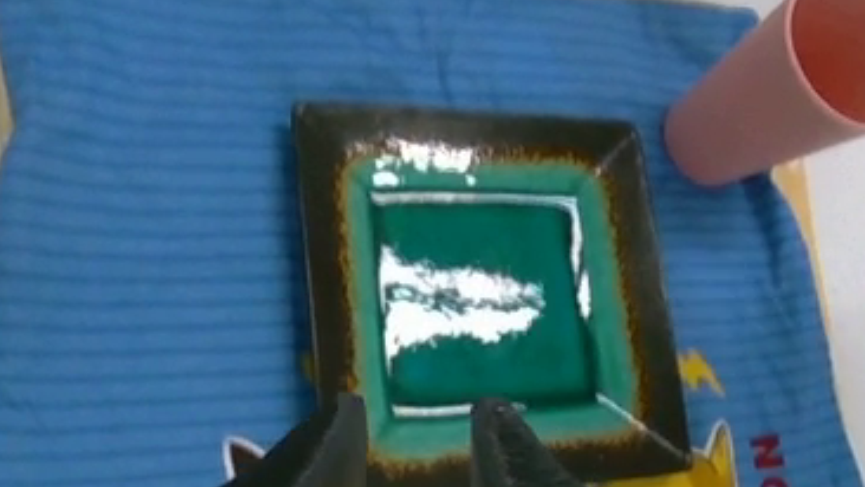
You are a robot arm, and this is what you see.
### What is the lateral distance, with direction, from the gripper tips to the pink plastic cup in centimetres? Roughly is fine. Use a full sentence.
The side offset from the fingertips to the pink plastic cup works out to 17 centimetres right.

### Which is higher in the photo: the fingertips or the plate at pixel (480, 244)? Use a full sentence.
The plate at pixel (480, 244) is higher in the photo.

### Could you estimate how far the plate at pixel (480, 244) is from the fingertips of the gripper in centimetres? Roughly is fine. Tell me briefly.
The plate lies roughly 36 centimetres from the fingertips.

